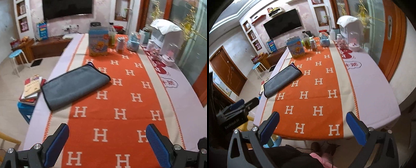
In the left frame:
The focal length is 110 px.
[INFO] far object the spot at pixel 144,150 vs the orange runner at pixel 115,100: the orange runner at pixel 115,100
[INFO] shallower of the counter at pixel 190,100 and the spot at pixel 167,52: the counter at pixel 190,100
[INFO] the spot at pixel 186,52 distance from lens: 741 mm
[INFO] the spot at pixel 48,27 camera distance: 2028 mm
